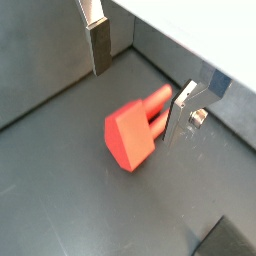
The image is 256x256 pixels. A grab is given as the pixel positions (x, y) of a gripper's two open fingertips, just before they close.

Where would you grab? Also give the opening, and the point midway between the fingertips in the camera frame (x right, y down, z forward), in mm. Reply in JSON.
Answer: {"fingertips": [[110, 155], [148, 120]], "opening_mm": 65, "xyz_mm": [7, 8, 199]}

